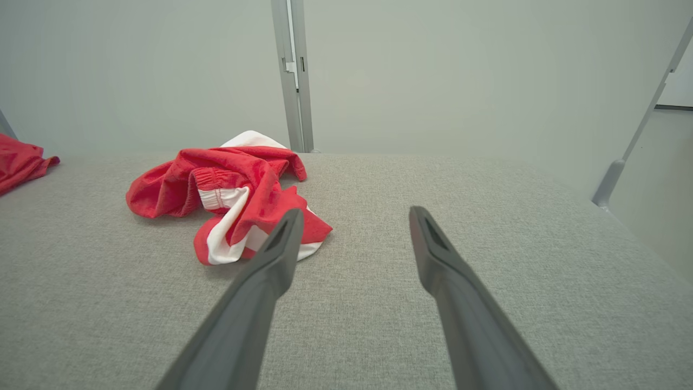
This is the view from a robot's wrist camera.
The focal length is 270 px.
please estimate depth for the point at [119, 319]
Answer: Approx. 209 mm.
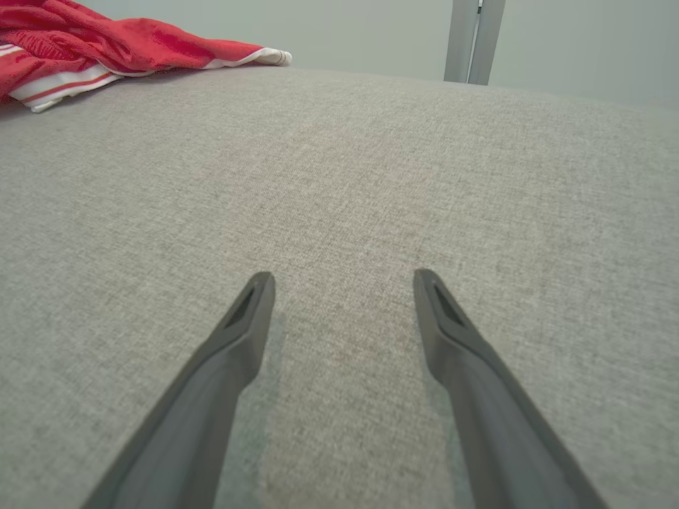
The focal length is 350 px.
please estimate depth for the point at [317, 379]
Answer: Approx. 99 mm.
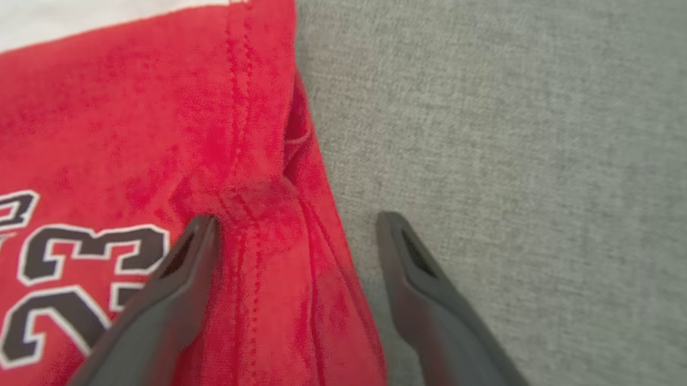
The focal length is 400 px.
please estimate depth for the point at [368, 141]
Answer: Approx. 115 mm.
